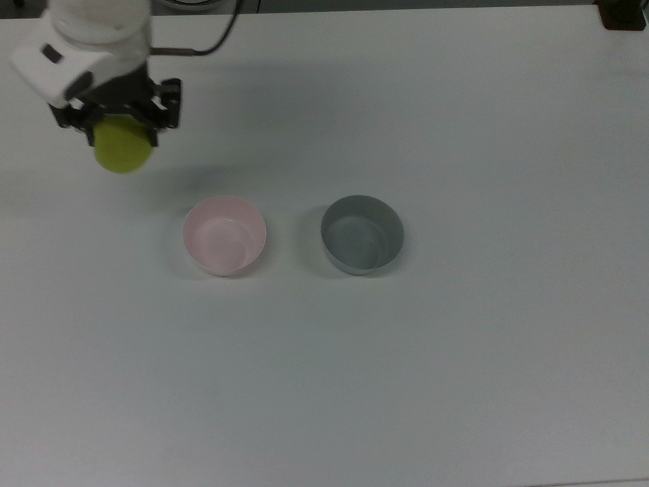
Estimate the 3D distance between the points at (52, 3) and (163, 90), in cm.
17.1
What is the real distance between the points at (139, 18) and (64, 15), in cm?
6.3
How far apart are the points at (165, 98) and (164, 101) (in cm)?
0.4
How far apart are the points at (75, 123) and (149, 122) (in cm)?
8.5
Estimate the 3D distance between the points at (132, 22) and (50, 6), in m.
0.07
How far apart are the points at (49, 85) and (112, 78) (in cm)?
7.0
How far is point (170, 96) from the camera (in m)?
0.67
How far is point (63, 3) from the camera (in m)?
0.50
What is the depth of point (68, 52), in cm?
54.3
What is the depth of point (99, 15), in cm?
50.9
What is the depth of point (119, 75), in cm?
59.5
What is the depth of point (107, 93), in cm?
61.1
